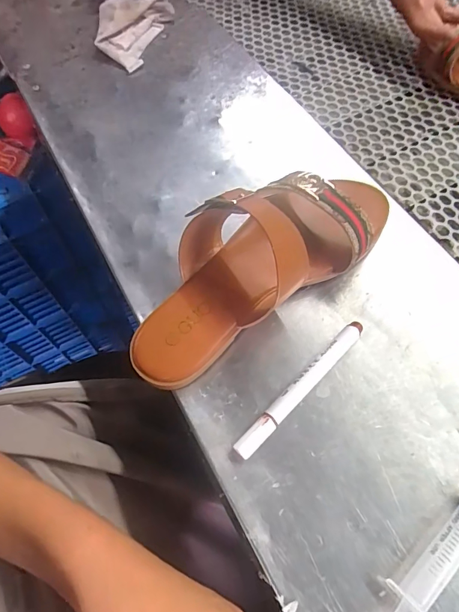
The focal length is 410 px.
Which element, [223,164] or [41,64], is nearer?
[223,164]

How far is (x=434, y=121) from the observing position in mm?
439

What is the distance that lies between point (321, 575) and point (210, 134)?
376 millimetres

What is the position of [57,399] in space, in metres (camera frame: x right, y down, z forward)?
(-0.166, 0.090, 0.392)

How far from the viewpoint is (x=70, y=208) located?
57.4 centimetres

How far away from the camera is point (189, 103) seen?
427 mm

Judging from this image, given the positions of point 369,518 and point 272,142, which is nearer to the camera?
point 369,518

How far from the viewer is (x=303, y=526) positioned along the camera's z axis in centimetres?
25.0

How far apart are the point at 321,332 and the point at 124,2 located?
1.549ft

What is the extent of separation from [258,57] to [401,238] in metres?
0.336

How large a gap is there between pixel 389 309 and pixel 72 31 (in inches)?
20.10

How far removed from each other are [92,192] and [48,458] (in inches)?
9.41

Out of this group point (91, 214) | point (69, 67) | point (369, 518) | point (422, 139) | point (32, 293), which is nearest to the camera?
point (369, 518)

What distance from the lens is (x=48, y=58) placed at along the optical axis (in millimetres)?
485

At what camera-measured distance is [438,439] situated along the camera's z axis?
27.0cm

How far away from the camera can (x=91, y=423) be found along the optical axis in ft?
1.273

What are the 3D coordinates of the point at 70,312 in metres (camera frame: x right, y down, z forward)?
(-0.298, 0.013, 0.761)

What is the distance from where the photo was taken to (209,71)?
44.9 cm

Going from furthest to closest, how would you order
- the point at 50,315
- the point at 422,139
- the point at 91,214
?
1. the point at 50,315
2. the point at 422,139
3. the point at 91,214

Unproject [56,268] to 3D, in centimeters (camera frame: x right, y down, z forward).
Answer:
(-27.8, -6.0, 65.4)

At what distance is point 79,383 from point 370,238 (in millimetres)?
301

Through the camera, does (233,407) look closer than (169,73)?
Yes

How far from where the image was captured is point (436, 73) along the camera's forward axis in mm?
450
